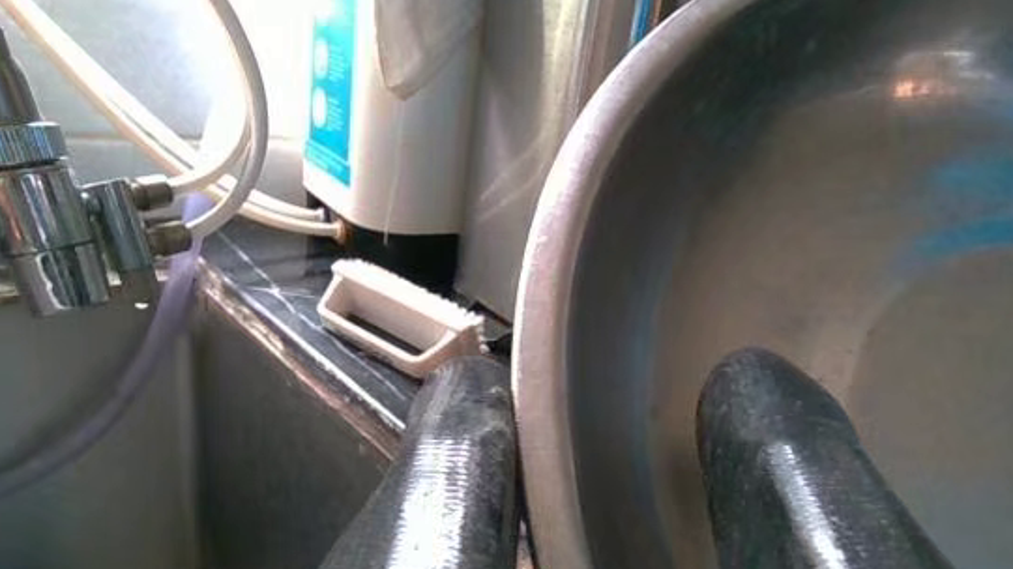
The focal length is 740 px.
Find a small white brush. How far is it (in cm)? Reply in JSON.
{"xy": [399, 313], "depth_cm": 30.8}
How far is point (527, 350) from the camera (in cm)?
9.0
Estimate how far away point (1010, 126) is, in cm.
14.8
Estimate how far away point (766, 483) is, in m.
0.071
